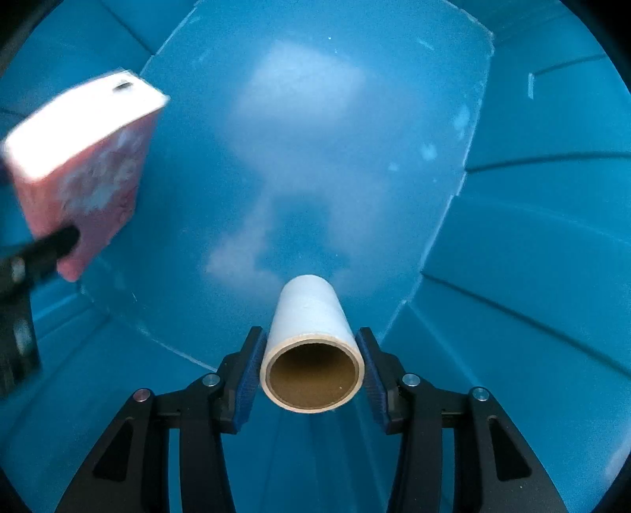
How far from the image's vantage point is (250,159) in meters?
0.153

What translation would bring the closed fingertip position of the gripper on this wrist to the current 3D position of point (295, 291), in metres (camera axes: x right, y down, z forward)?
(-0.011, -0.021, 0.016)

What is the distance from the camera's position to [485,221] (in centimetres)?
12.4

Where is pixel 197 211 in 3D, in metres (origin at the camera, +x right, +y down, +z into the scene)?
(-0.083, -0.039, 0.161)

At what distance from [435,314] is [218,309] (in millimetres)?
162

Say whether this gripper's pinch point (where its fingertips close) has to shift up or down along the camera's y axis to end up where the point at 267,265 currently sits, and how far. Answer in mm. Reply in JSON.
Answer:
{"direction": "up", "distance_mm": 36}

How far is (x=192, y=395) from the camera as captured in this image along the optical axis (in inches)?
2.56

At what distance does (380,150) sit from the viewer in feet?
0.504

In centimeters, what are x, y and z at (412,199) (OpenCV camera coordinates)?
(7.4, -4.8, 16.3)

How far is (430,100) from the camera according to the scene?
0.142 m

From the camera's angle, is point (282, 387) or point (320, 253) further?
point (320, 253)

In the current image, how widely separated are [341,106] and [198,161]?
0.109m

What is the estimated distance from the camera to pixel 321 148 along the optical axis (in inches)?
6.01

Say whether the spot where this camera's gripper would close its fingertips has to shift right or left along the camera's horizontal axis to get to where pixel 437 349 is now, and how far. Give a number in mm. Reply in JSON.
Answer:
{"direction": "right", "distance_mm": 78}

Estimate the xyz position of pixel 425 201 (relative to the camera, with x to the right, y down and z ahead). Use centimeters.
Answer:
(8.5, -4.8, 16.3)

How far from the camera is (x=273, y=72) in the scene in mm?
135

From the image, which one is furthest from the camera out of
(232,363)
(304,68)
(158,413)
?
(304,68)

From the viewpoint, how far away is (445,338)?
0.428 ft

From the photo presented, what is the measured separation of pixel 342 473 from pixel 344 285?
5.71 inches

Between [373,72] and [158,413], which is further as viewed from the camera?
[373,72]

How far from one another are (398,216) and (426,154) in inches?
2.13

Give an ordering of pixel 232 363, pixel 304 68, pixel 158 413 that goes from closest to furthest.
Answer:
pixel 158 413
pixel 232 363
pixel 304 68

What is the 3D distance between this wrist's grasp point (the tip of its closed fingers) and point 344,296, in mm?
58

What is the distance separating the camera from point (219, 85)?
0.442 feet

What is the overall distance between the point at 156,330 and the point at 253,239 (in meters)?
0.131

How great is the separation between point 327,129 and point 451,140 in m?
0.099

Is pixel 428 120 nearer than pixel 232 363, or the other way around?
pixel 232 363
